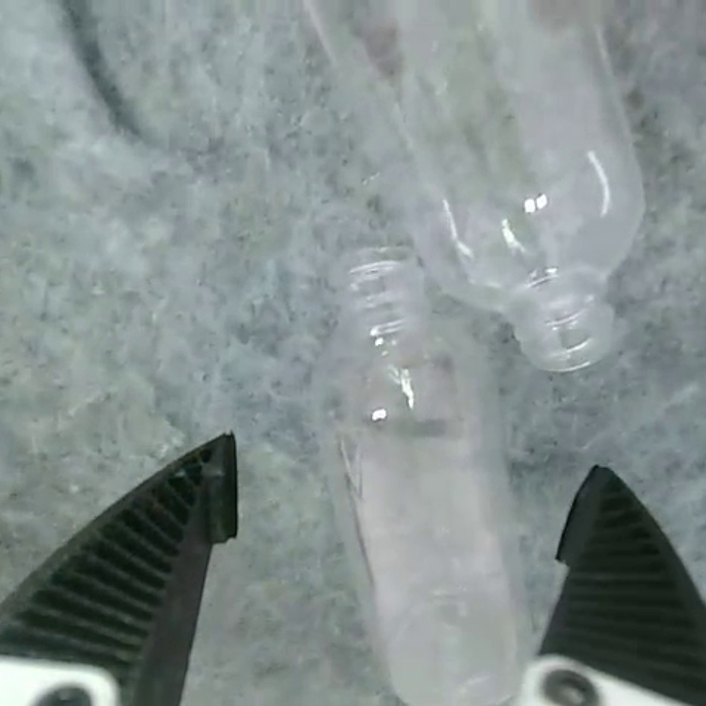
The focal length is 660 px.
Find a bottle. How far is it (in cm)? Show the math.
Position in the image: (487, 102)
Edge pixels: (396, 196), (628, 134)
Apparent span = √((628 - 396)² + (196 - 134)²) = 240 px
Real span ≈ 5.1 cm
Distance from the camera = focal length · real span / apparent span = 660 · 5.1 / 240 = 14.0 cm
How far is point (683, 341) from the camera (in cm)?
16.6
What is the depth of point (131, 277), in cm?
16.1
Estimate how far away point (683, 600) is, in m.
0.090
